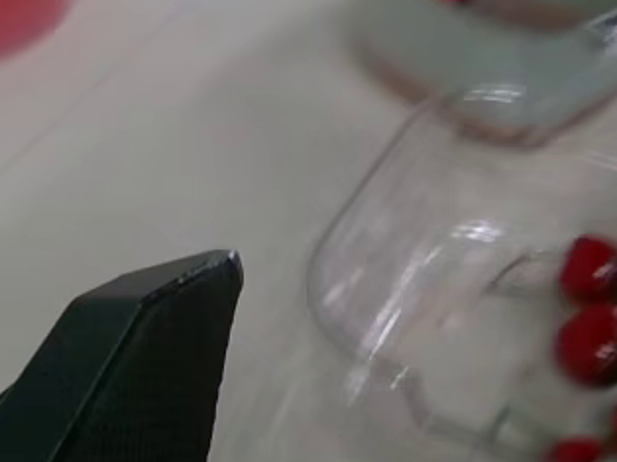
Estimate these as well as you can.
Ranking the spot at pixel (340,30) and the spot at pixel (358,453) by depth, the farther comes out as the spot at pixel (340,30).
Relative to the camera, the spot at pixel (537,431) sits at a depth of 27.9 cm.
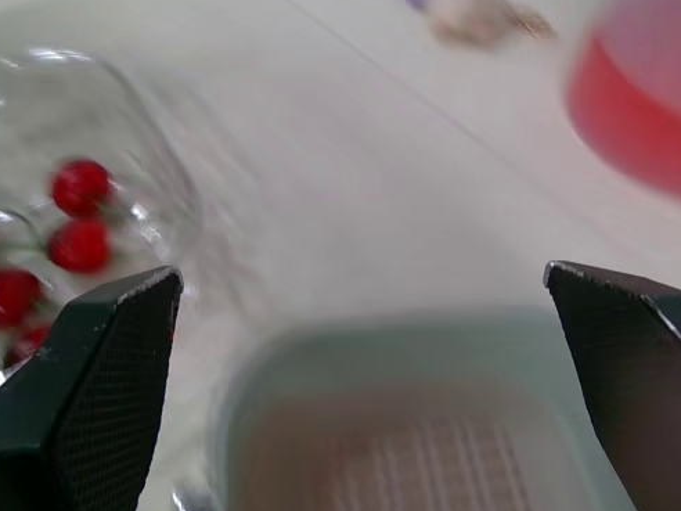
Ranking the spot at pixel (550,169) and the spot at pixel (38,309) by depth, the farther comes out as the spot at pixel (550,169).
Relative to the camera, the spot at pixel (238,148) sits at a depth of 32.4 cm.
